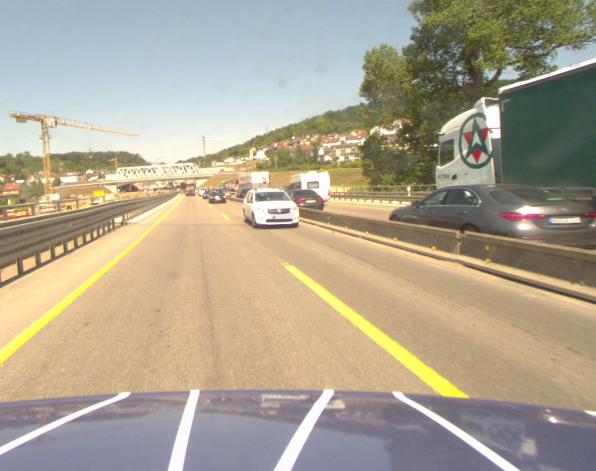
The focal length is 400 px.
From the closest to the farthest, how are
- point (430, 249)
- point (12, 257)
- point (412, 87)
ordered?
point (12, 257), point (430, 249), point (412, 87)

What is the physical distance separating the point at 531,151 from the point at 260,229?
853 centimetres

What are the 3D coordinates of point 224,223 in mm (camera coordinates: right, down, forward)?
(-3541, -512, 18339)

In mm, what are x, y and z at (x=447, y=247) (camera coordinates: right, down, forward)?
(2573, 177, 8344)

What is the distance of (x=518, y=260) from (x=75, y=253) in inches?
407

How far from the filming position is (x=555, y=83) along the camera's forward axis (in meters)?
10.5

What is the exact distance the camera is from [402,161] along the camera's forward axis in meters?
47.8

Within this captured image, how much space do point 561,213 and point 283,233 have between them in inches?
321

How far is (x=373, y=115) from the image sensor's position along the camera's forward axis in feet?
152

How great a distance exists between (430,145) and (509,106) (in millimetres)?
33028

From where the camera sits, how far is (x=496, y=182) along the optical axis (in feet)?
41.6

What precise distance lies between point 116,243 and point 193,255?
4.29 meters

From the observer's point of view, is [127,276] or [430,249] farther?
[430,249]

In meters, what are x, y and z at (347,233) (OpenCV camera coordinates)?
(1.31, -0.12, 12.93)

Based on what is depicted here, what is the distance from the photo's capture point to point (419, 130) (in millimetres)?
51366

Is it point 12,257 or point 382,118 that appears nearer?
point 12,257

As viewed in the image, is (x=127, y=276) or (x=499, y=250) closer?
(x=499, y=250)

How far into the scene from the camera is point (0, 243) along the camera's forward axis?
246 inches

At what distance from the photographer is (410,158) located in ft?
155

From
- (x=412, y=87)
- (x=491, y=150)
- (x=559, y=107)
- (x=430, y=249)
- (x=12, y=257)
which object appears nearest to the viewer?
(x=12, y=257)

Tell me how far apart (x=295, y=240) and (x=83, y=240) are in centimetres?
693

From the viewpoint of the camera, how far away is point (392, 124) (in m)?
45.3

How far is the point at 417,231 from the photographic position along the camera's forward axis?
10.4 metres
